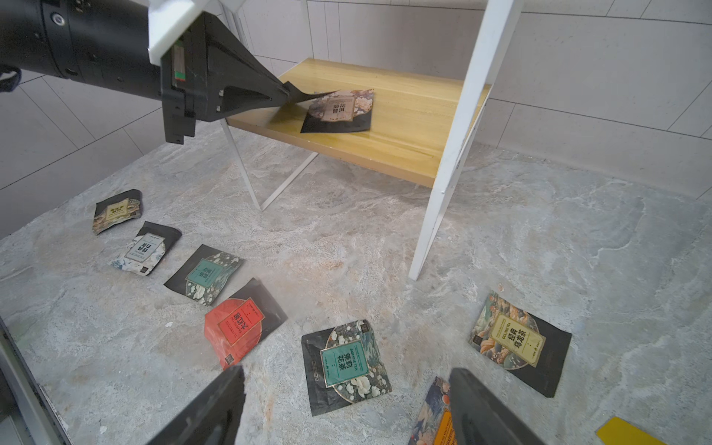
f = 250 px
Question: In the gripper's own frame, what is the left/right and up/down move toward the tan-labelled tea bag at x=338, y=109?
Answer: 1.1 cm left and 8.0 cm up.

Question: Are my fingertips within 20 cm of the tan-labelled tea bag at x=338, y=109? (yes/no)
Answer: No.

